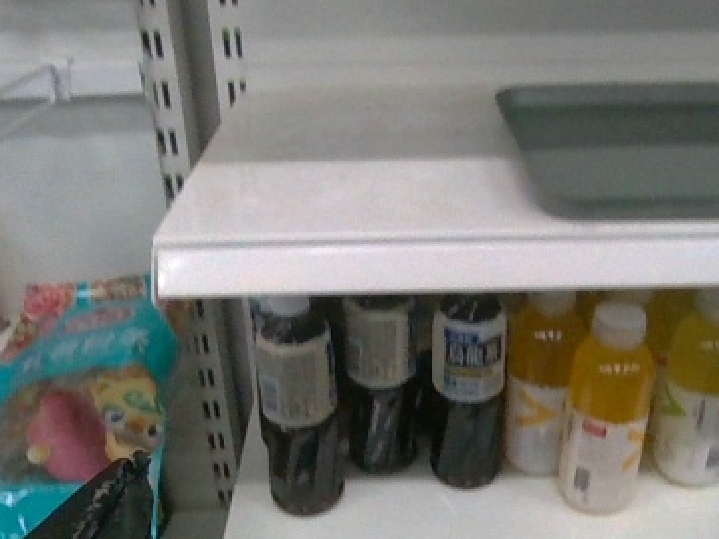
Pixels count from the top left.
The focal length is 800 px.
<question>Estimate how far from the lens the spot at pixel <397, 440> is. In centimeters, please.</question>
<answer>Roughly 71.6 cm</answer>
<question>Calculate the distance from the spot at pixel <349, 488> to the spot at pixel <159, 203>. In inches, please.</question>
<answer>Roughly 14.4 in</answer>
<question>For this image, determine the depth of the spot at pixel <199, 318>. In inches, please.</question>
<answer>Roughly 33.8 in</answer>
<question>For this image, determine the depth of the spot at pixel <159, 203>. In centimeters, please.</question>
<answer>Roughly 86.2 cm</answer>
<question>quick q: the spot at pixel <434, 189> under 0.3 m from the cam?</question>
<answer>No</answer>
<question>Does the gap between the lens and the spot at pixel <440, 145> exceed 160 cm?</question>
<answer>No</answer>
